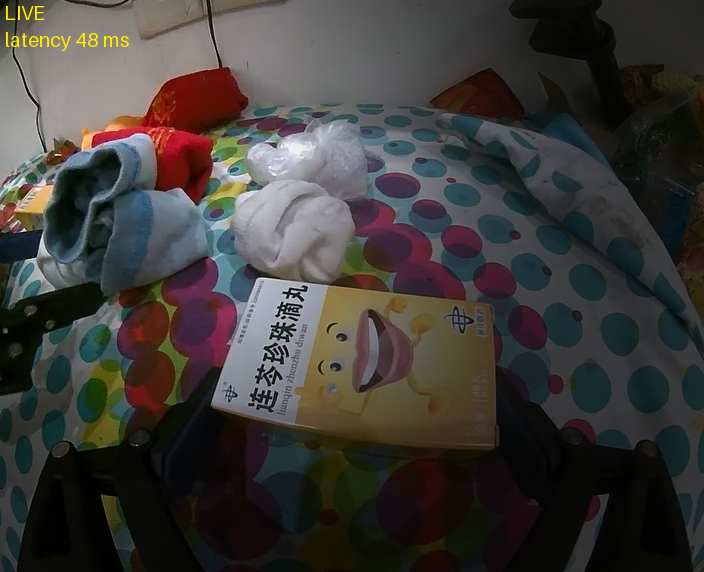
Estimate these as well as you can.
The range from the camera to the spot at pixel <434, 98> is 26.6 cm.
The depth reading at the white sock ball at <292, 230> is 13.1 cm.
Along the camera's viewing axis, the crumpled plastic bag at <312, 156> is 15.9 cm out.
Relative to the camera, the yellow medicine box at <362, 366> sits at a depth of 9.2 cm.
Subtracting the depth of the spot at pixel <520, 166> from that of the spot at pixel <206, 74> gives 6.3 cm.
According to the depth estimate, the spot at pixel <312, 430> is 8.2 cm from the camera.
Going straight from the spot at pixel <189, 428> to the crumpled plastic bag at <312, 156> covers 14.1 cm.
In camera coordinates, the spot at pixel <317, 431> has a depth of 8.2 cm.
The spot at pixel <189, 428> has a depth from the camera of 7.4 cm.
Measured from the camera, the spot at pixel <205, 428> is 8.4 cm away.
